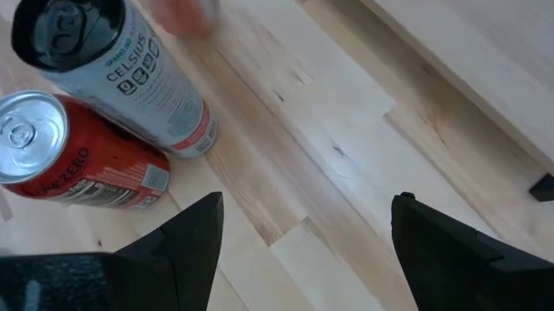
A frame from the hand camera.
what is distance between the tall white can near (124, 69) and the red can near (74, 169)
Answer: 2.7 in
Depth of the red can near (74, 169) from the viewer?
Answer: 6.7 in
The surface at (422, 267) closer than the tall white can near (124, 69)? Answer yes or no.
Answer: yes
Order the surface at (399, 59) and the surface at (409, 252) by distance to the camera: which is closest?
Answer: the surface at (409, 252)
Guess how far the surface at (237, 215) is from the lens.
Answer: 10.3 in
